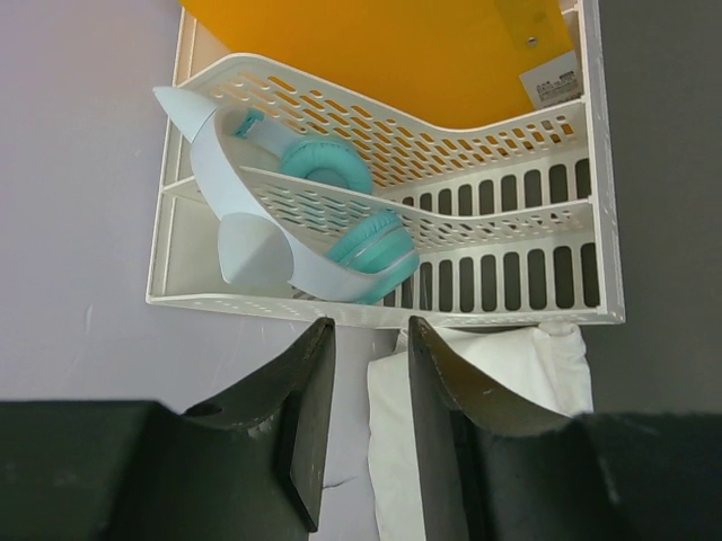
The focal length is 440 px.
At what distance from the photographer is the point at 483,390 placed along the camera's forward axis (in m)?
0.09

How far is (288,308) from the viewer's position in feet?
1.05

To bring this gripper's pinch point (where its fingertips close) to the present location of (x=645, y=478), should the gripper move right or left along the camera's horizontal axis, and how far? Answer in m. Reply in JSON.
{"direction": "right", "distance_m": 0.019}

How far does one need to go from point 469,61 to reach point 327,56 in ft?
0.38

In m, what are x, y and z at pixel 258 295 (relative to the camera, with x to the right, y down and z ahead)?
(-0.067, 0.015, 0.275)

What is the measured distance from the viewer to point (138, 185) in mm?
315

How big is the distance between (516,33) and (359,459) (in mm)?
416

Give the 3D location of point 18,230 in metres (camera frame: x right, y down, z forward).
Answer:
(-0.201, -0.024, 0.252)

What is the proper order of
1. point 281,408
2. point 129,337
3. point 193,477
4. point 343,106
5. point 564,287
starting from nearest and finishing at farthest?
point 193,477
point 281,408
point 129,337
point 343,106
point 564,287

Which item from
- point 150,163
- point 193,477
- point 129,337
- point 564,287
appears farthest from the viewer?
point 564,287

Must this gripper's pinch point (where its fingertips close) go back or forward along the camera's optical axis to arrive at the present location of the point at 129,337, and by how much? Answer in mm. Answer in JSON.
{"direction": "forward", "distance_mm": 145}

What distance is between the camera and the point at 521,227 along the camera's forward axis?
1.261 ft

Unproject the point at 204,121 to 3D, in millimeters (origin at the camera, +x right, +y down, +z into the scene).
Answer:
(-107, -100, 291)

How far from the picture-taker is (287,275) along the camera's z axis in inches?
10.41

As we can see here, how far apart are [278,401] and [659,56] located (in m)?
0.46

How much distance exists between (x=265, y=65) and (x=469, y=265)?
269 millimetres

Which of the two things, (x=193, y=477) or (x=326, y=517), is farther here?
(x=326, y=517)

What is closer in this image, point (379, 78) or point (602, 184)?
point (602, 184)

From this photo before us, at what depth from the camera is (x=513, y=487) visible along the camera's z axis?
0.04m

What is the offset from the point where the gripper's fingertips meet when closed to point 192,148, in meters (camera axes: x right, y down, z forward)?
(-0.114, -0.099, 0.134)

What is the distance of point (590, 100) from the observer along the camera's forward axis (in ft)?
1.07

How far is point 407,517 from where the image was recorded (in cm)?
43.2

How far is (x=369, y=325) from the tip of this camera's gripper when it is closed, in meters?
0.33

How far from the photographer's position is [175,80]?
33.1 centimetres

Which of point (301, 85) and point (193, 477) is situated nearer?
point (193, 477)

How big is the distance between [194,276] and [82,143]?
0.11m

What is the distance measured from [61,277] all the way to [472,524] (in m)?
0.29
